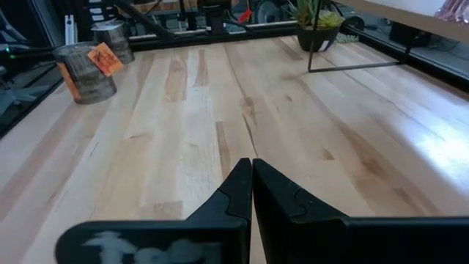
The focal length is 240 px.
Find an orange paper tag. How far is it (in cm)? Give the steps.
Pixel: (101, 55)
Opposite edges: (98, 66), (113, 53)
Span in pixels = sqrt((113 - 98)^2 + (66 - 53)^2) = 20 px
True span ≈ 3.3 cm
Depth = focal length * true span / span in pixels = 240 * 3.3 / 20 = 39.6 cm
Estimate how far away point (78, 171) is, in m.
0.287
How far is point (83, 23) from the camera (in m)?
0.620
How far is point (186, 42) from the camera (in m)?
0.677
